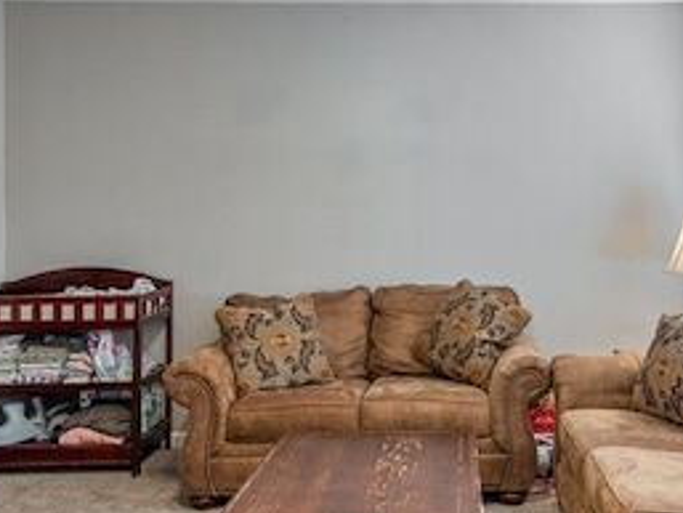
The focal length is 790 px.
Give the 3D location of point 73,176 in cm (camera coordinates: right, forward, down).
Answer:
(-147, 476, -46)

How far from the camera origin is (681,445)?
8.71ft

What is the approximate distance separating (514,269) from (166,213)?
1996 millimetres

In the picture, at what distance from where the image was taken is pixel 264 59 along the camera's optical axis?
4575mm

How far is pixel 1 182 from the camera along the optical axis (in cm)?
479

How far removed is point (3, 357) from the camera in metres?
4.27

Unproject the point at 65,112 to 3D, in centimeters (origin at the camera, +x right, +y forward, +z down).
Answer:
(-151, 476, -82)

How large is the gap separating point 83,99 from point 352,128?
1.52 metres

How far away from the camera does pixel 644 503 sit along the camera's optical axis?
2.13 metres

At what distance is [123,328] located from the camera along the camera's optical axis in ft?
14.1

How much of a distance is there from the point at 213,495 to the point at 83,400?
1.19 metres

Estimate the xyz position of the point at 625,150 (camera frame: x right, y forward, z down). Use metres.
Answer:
(1.63, 4.31, -0.61)

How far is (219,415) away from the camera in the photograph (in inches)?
142

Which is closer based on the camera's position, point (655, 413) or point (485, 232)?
point (655, 413)

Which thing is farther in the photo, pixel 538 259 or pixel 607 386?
pixel 538 259

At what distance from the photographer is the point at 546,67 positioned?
436cm

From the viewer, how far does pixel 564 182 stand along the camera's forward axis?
4360 millimetres

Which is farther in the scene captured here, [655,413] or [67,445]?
[67,445]

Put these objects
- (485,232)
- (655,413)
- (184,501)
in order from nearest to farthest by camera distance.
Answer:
(655,413) → (184,501) → (485,232)

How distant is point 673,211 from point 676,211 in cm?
2

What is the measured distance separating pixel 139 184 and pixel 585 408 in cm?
280

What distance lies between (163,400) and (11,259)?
117 centimetres

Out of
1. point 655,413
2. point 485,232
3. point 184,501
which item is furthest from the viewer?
point 485,232
